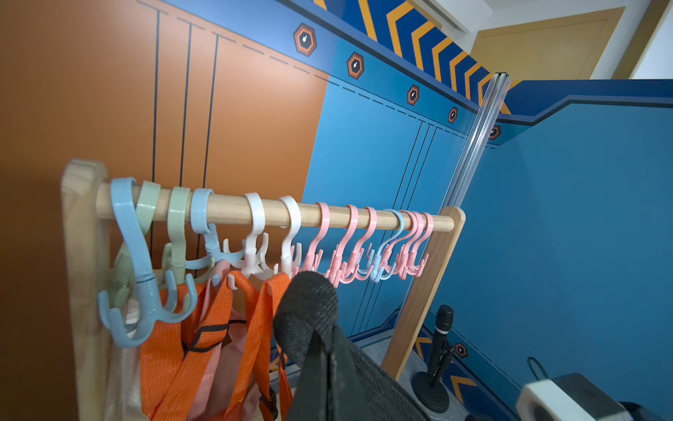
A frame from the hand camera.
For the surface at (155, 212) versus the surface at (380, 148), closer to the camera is the surface at (155, 212).
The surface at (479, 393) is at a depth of 763 millimetres.
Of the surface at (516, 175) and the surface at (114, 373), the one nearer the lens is the surface at (114, 373).
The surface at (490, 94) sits 745 millimetres from the camera.
